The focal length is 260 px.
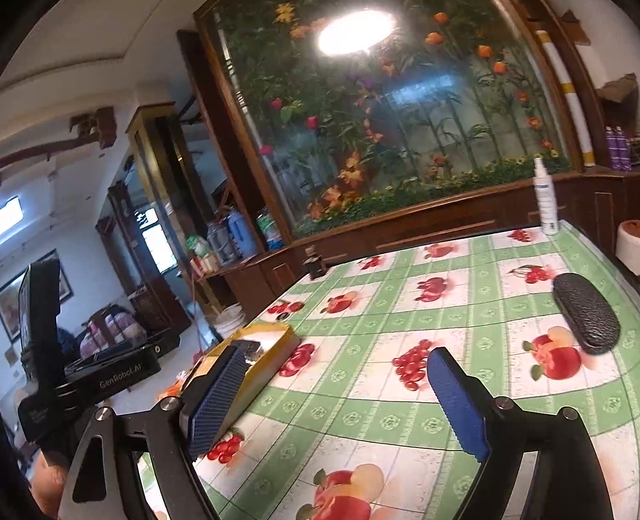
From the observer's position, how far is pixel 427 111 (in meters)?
1.096

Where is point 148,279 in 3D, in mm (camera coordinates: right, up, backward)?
(-2555, -238, -3285)

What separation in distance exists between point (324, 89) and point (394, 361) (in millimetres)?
1417

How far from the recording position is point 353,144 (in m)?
1.318

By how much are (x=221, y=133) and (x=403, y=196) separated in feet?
4.390

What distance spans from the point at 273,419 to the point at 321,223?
136.5 centimetres

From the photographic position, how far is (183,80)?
2.296 meters

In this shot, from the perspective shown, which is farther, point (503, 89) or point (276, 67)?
point (276, 67)

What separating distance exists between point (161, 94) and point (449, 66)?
103.35 inches

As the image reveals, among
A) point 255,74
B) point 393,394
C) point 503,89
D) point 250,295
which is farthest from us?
point 250,295

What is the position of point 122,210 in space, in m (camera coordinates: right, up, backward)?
(-2.944, 0.787, -3.048)

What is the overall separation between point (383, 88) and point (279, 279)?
1330 mm

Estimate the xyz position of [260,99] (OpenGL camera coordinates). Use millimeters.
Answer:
(-393, 1034, -1428)

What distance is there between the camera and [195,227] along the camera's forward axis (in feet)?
7.261

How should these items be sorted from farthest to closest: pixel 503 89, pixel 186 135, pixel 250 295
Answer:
pixel 186 135 → pixel 250 295 → pixel 503 89

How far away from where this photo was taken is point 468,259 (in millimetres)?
503

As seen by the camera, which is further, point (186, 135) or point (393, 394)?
point (186, 135)

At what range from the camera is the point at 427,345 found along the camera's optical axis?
32.8 centimetres

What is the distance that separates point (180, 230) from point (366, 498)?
7.837ft

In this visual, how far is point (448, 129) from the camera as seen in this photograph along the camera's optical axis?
3.589ft

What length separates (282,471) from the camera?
0.220m

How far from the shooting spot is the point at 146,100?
1817 mm
